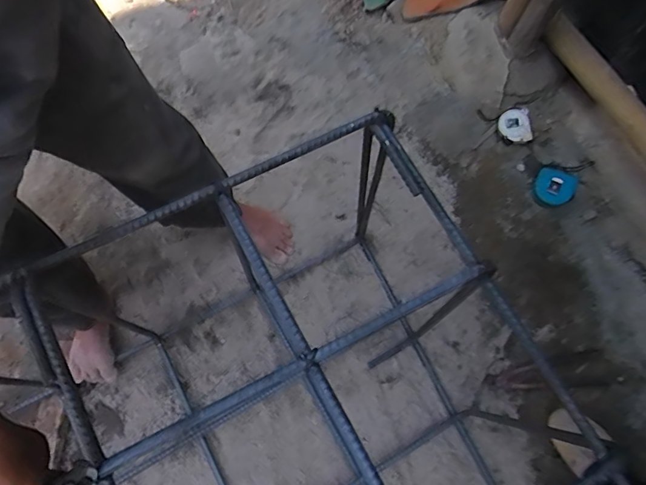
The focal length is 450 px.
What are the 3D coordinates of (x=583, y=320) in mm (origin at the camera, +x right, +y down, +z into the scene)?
(488, 146, 837)

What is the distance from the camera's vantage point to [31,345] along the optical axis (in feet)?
1.466

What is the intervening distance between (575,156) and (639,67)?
0.596 feet

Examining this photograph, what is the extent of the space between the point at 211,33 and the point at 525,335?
1.025 metres

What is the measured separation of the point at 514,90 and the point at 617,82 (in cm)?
21.6

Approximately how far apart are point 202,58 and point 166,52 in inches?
4.08

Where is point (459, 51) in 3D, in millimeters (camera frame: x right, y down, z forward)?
(295, -412, 965)

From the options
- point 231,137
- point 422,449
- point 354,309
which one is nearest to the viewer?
point 422,449

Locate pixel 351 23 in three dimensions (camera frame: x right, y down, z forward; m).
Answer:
(0.070, -0.544, 1.114)

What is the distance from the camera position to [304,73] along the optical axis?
3.629ft

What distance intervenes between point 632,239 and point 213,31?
1044 mm

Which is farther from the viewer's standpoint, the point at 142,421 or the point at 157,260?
the point at 157,260

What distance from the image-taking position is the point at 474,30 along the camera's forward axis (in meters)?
0.960

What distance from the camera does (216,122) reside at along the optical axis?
1099 mm

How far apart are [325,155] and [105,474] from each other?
790mm

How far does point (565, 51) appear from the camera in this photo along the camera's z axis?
86.9 cm

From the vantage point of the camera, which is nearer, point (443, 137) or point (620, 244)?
point (620, 244)

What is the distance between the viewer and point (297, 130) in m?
1.068

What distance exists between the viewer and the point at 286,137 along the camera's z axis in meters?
1.062

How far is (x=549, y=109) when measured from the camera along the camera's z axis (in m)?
0.953

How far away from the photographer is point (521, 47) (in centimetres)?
90.8

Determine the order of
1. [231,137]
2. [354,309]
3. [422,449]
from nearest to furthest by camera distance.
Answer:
[422,449] < [354,309] < [231,137]

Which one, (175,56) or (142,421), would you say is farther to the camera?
(175,56)
